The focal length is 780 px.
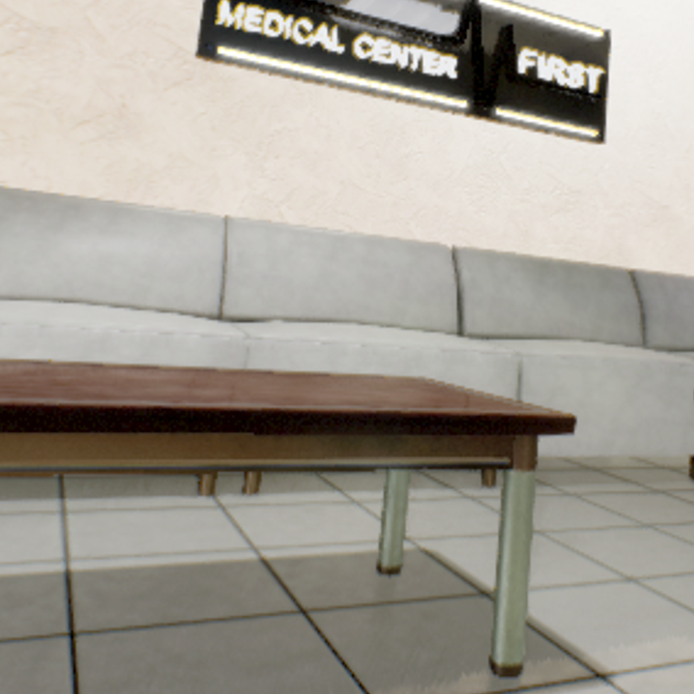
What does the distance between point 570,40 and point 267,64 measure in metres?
1.92

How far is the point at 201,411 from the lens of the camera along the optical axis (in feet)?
4.72

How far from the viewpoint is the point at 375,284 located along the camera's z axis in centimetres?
390

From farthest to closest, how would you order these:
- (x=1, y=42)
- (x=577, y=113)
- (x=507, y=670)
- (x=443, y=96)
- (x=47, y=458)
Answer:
1. (x=577, y=113)
2. (x=443, y=96)
3. (x=1, y=42)
4. (x=507, y=670)
5. (x=47, y=458)

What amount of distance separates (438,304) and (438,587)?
196cm

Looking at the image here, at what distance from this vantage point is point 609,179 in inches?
183

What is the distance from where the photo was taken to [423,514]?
3037mm

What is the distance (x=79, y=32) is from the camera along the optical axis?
3.62m

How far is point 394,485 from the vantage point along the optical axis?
7.66 ft

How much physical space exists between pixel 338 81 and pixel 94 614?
283 centimetres

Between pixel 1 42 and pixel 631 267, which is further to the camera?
pixel 631 267

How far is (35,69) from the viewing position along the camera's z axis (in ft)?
11.7

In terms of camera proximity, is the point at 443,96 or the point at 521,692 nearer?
the point at 521,692

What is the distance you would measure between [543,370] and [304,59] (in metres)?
1.97

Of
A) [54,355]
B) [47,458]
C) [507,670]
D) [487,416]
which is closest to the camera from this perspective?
[47,458]

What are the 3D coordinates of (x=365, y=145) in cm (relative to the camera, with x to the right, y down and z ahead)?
(10, -109, 411)

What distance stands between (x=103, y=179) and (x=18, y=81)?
1.82ft

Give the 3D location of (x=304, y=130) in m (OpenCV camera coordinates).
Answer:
(-0.22, -1.13, 3.99)

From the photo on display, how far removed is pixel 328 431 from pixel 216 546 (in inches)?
45.7

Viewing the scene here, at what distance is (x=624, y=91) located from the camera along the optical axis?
4652mm

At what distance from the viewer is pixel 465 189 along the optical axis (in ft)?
14.2

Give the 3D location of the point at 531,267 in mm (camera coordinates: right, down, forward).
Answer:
(1044, -454, 4294)

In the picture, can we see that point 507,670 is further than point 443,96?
No
